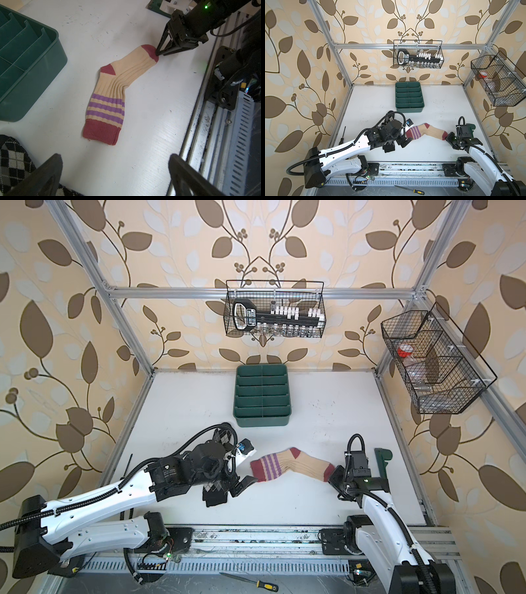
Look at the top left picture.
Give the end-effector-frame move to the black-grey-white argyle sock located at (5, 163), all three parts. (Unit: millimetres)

Left by 234 millimeters / down by 132 millimeters / forward by 91 millimeters

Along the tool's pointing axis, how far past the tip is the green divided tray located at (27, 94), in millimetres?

175 millimeters

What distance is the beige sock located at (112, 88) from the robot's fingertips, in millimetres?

223 millimeters

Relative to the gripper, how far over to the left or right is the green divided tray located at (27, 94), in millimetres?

Left by 207 millimeters

